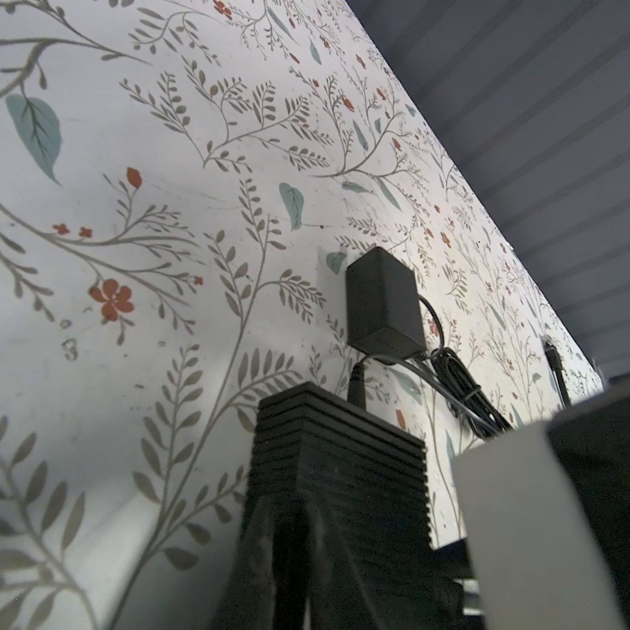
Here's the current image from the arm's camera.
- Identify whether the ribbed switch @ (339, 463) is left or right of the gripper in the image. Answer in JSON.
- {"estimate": "right"}
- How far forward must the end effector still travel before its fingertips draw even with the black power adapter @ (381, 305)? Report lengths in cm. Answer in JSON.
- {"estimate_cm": 9.4}
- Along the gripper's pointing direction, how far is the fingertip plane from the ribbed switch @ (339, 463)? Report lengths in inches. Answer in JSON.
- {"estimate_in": 0.7}
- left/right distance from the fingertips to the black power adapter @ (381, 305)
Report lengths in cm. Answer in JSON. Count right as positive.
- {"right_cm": 4.5}
